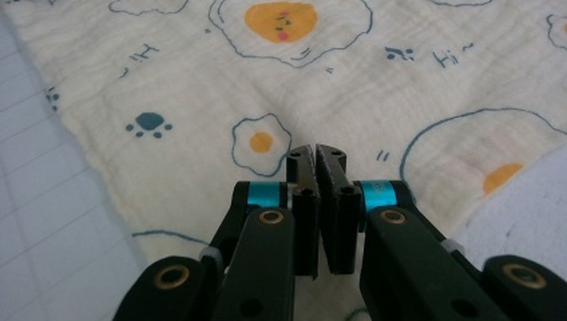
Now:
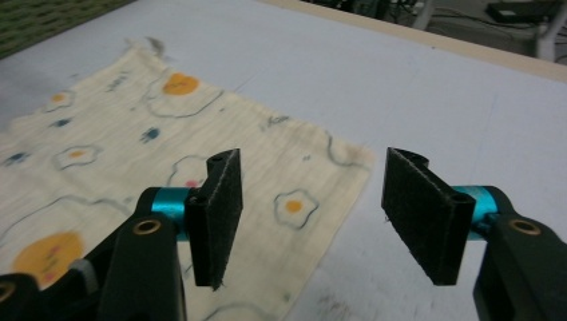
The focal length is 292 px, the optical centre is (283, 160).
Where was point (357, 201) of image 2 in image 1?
out of view
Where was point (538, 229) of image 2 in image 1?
on the gripper
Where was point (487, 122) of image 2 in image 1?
out of view
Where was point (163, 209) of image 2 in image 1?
on the gripper
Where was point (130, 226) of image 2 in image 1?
on the gripper
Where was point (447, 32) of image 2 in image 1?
out of view
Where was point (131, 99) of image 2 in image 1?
out of view
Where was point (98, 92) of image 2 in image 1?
out of view
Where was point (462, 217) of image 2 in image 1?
on the gripper
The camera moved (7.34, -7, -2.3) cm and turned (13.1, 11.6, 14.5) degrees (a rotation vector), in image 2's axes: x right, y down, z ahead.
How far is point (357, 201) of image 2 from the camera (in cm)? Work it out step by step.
Match in image 1: out of view, so can't triangulate
Estimated depth ≈ 19.3 cm
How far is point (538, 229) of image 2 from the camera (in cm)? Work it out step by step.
Match in image 1: it moves with the camera, so can't triangulate
Estimated depth ≈ 6.3 cm
